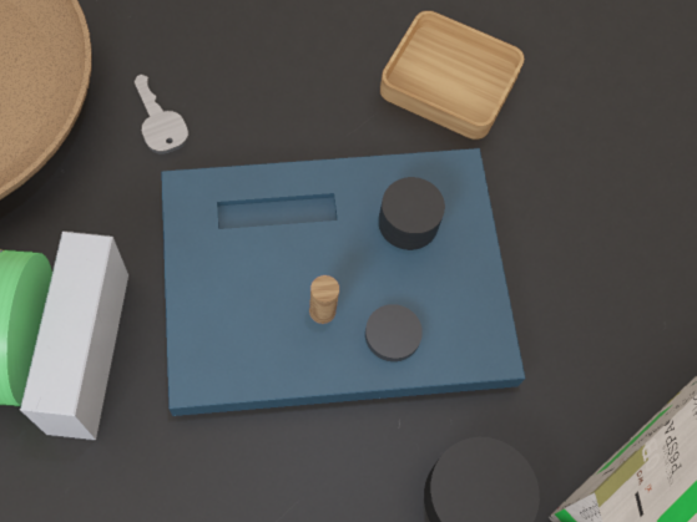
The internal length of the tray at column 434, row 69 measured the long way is 6 cm.
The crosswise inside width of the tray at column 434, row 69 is 5 cm.
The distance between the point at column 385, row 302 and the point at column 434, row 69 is 15 cm.
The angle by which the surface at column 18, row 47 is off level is 0 deg.
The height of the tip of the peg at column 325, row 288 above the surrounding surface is 3 cm.
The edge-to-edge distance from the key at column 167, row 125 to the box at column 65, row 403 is 7 cm.
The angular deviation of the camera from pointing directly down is 24 deg.
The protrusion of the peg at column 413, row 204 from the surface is 2 cm.
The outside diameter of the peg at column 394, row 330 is 3 cm.
